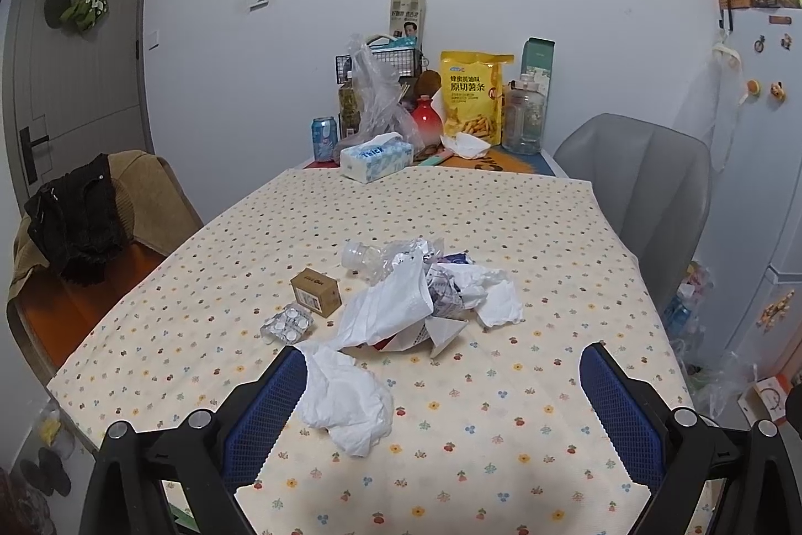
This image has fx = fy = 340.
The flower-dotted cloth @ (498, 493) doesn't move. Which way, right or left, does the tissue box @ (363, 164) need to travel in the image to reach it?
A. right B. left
A. right
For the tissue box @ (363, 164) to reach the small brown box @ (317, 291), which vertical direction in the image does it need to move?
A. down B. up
A. down
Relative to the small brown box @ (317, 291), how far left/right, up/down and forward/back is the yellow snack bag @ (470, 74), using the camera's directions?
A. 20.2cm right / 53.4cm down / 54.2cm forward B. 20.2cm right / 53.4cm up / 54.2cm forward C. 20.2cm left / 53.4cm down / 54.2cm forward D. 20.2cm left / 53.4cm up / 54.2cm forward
B. 20.2cm right / 53.4cm up / 54.2cm forward
